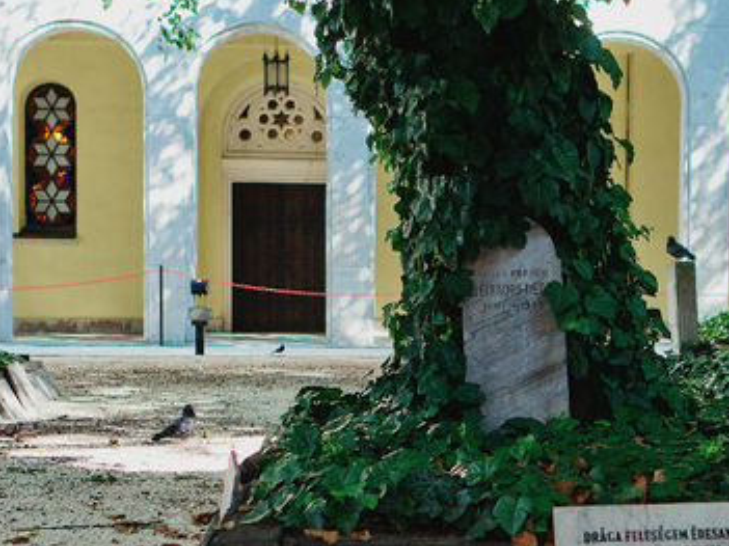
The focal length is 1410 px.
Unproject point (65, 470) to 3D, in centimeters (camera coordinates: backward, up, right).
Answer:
(-922, -125, -186)

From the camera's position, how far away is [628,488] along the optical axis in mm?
5082

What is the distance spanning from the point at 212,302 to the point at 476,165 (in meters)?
17.5

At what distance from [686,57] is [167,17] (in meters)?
8.43

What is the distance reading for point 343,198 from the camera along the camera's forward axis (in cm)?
2160

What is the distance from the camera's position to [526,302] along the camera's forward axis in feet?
21.3

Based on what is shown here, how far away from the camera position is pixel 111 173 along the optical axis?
2362cm

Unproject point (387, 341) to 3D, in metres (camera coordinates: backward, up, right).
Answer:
(-21.41, -1.04, 0.36)

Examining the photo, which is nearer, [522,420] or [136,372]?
[522,420]

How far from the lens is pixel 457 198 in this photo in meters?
6.49

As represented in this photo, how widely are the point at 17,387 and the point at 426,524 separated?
7786mm

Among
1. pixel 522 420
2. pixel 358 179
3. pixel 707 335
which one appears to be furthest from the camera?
pixel 358 179

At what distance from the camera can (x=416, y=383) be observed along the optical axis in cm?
656

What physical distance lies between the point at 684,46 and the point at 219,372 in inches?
374

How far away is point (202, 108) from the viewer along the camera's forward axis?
23.9m

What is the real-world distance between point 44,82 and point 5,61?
1944mm

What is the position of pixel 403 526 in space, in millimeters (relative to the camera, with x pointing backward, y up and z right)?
(-5232, -940, 148)

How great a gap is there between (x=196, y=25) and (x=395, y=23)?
1573 centimetres

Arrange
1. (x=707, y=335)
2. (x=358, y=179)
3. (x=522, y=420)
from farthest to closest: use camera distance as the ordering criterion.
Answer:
1. (x=358, y=179)
2. (x=707, y=335)
3. (x=522, y=420)

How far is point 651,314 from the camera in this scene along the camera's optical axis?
23.0 feet

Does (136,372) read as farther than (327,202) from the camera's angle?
No

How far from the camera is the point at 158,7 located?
22.1m
